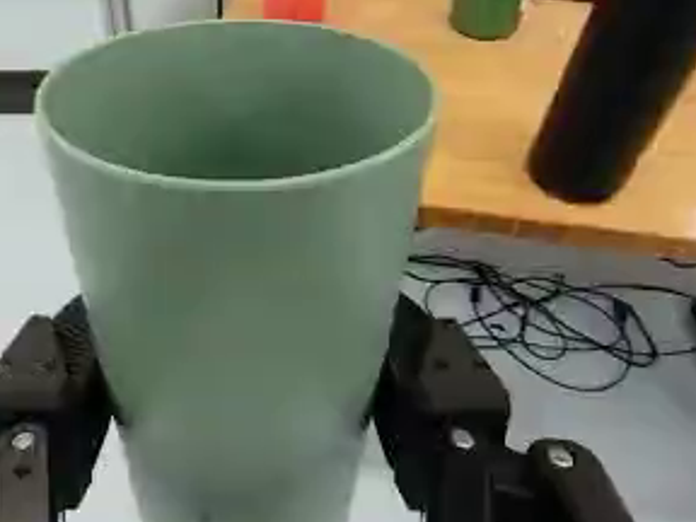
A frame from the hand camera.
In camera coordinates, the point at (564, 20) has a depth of 28.1 inches.
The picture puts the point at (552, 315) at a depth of 49.7 inches.
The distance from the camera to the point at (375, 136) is 5.3 inches.
